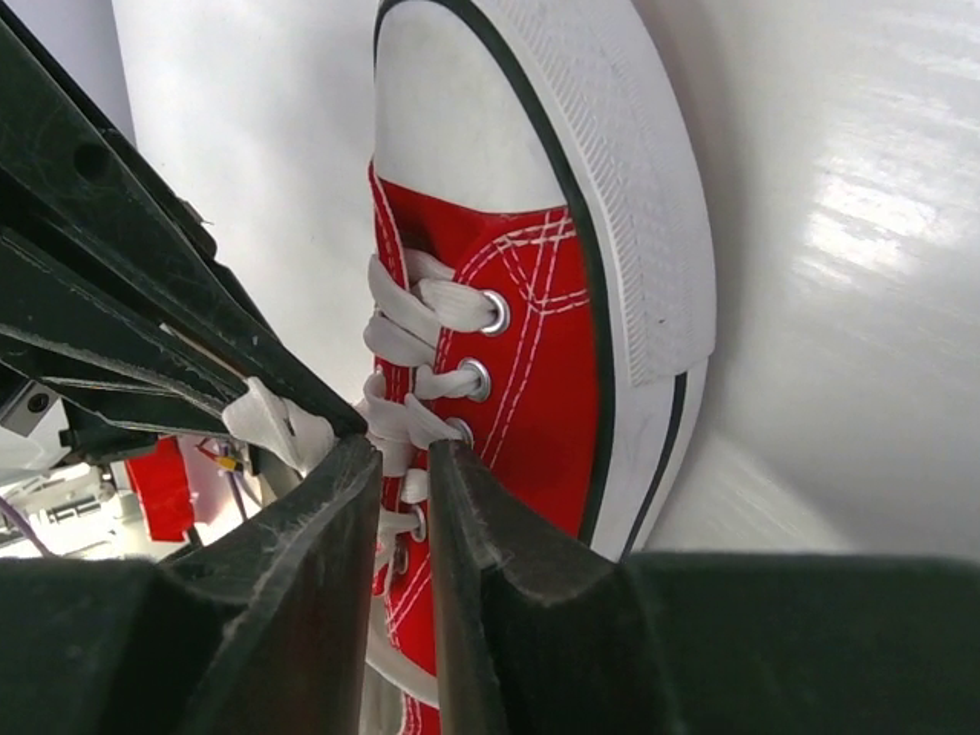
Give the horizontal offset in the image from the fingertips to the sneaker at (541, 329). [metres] 0.03 m right
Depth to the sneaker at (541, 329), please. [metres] about 0.14 m
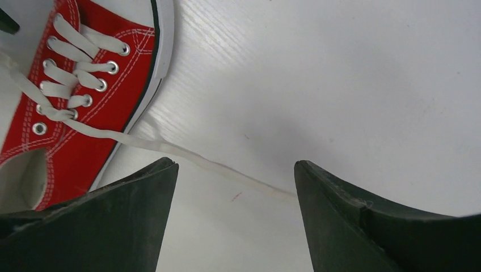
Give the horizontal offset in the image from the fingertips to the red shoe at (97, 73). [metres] 0.10 m left
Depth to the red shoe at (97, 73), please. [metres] about 0.18 m
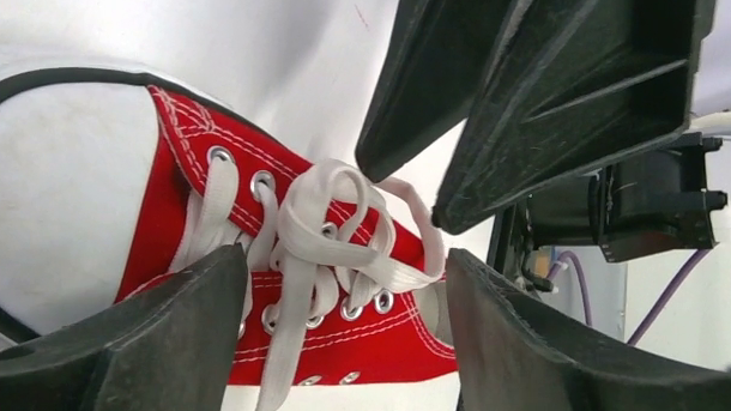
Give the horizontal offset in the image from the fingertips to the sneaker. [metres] 0.06 m left
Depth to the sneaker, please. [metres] about 0.11 m
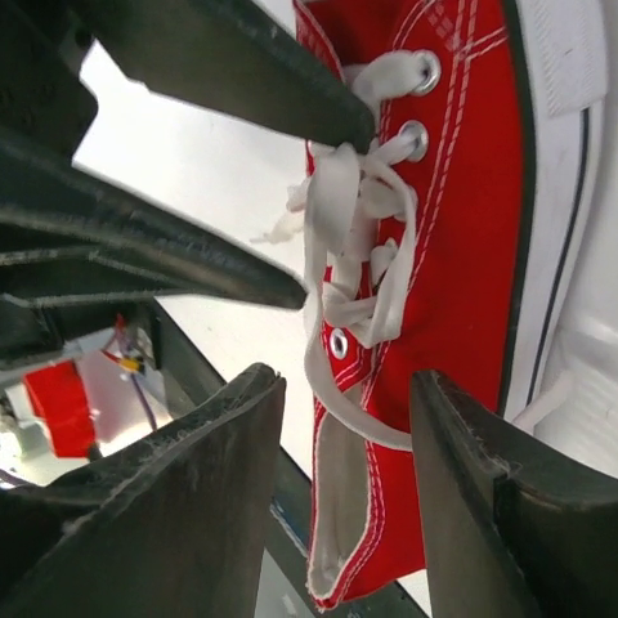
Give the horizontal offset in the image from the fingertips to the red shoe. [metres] 0.03 m right
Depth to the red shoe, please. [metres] about 0.14 m
